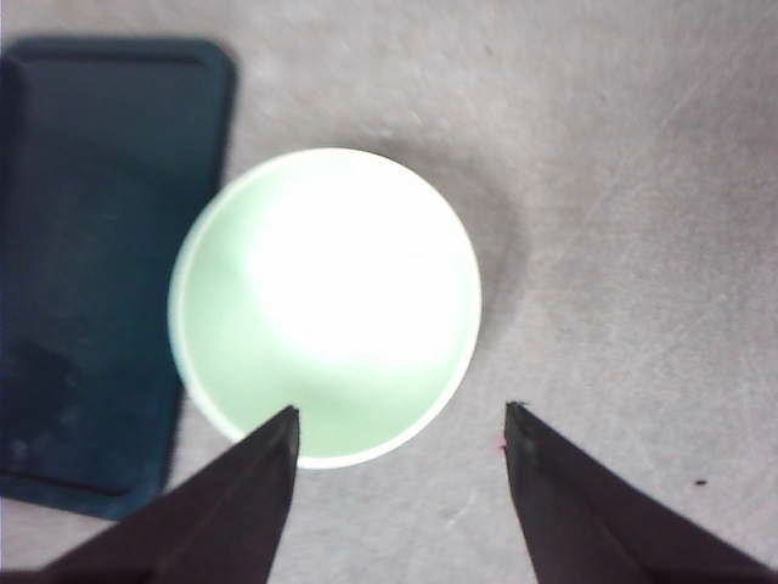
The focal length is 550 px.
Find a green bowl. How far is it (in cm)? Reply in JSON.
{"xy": [325, 286], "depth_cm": 29.5}
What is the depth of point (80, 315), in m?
0.31
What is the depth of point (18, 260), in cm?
31.7
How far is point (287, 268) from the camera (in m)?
0.30
